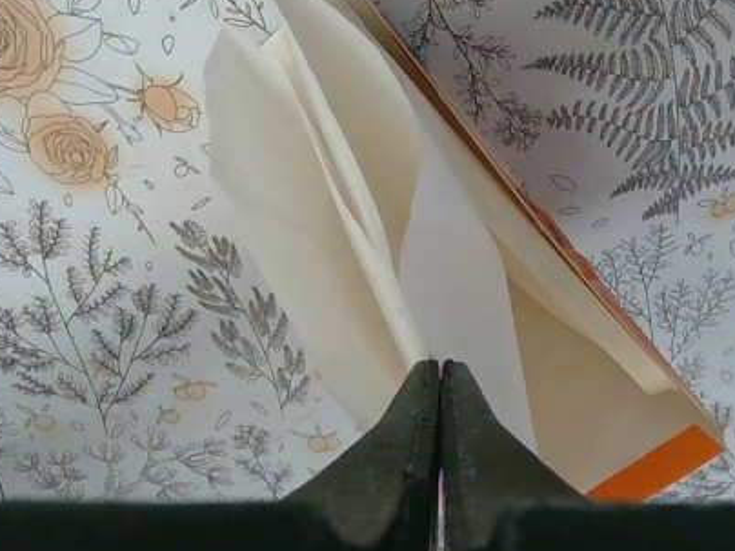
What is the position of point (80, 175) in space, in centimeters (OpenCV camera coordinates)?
(-10.1, -3.6, 26.6)

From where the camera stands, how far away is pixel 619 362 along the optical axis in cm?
17.7

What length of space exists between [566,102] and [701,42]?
0.171ft

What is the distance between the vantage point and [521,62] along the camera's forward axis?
24.7cm

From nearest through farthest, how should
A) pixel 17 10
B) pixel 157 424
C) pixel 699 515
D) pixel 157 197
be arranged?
1. pixel 699 515
2. pixel 17 10
3. pixel 157 197
4. pixel 157 424

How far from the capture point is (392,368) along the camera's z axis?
178 mm

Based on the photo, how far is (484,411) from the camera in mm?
108

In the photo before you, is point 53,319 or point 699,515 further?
point 53,319

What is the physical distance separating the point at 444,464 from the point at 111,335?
243 millimetres

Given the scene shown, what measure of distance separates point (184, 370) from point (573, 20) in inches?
8.43

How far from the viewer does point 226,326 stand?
0.309 metres

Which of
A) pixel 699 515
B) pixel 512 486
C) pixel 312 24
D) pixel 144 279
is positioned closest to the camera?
pixel 699 515

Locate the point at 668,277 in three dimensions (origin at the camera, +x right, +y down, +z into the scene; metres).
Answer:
(0.134, 0.001, 0.304)

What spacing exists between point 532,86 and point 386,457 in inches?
7.63

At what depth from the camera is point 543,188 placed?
276mm

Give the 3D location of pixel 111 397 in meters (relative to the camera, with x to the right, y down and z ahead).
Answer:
(-0.112, 0.054, 0.328)

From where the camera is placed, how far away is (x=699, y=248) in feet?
0.973

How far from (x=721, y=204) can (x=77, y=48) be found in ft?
0.814

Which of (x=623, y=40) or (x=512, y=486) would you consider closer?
(x=512, y=486)

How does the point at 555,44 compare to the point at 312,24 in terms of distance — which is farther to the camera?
the point at 555,44

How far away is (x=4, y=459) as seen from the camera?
0.347 m

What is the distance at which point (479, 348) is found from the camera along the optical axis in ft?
0.528
